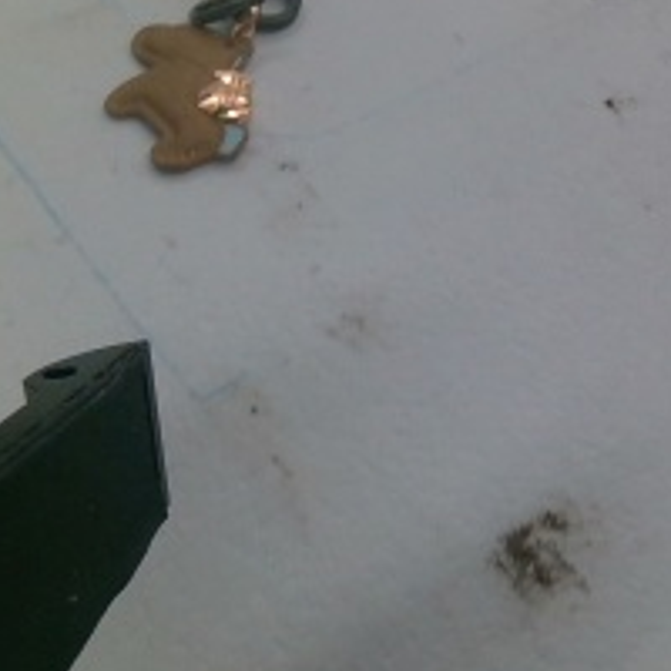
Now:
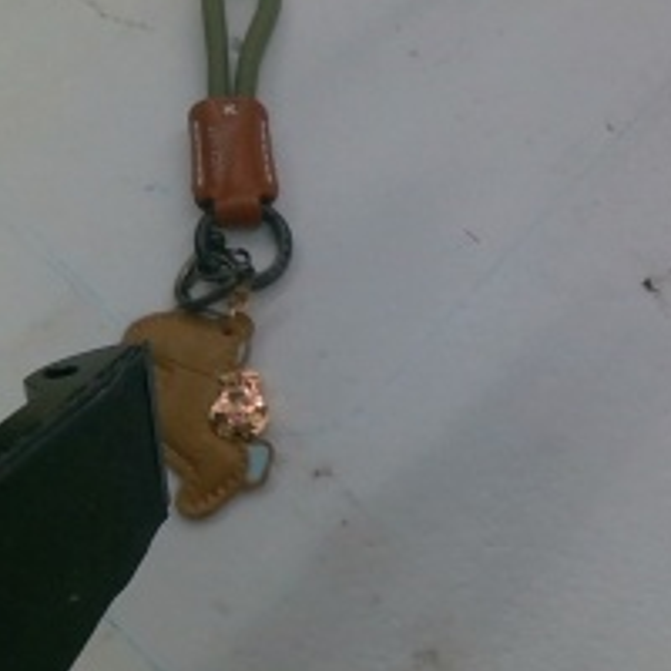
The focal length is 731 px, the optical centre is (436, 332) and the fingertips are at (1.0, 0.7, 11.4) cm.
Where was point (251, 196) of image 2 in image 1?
out of view
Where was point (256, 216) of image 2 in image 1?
out of view
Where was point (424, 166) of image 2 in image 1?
out of view
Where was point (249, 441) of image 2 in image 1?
[229, 122]
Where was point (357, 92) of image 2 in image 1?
out of view
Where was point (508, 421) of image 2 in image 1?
[467, 167]
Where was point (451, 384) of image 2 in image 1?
[420, 131]
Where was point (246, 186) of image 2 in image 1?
out of view
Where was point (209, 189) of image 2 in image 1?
out of view
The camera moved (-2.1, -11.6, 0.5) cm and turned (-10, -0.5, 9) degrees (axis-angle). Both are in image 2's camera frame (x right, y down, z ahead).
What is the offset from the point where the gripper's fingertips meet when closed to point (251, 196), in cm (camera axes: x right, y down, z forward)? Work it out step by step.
In image 1: out of view, so can't triangulate
Estimated depth ≈ 21.0 cm
Right of the camera = (x − centre x) × depth / focal length = (251 − 436) × 21.0 / 731 = -5.3 cm
Down from the camera = (y − centre y) × depth / focal length = (196 − 332) × 21.0 / 731 = -3.9 cm
Offset = (right, down, depth) − fingertips = (-5.3, -3.9, 21.0) − (1.0, 0.7, 11.4) = (-6.3, -4.6, 9.6) cm
Between the fingers? no
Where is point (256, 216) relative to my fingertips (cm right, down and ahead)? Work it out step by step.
In image 1: out of view, so can't triangulate
Estimated depth ≈ 21.2 cm
Right of the camera = (x − centre x) × depth / focal length = (256 − 436) × 21.2 / 731 = -5.2 cm
Down from the camera = (y − centre y) × depth / focal length = (216 − 332) × 21.2 / 731 = -3.4 cm
Offset = (right, down, depth) − fingertips = (-5.2, -3.4, 21.2) − (1.0, 0.7, 11.4) = (-6.2, -4.1, 9.8) cm
Between the fingers? no
